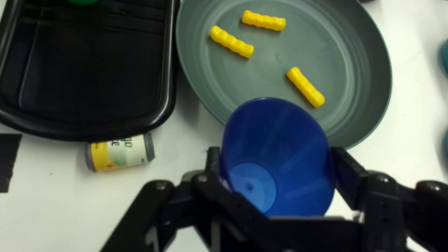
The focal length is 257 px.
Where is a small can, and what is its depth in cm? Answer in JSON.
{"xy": [120, 152], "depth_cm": 21.5}
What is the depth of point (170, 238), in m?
0.115
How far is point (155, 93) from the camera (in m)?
0.262
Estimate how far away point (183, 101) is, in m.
0.270
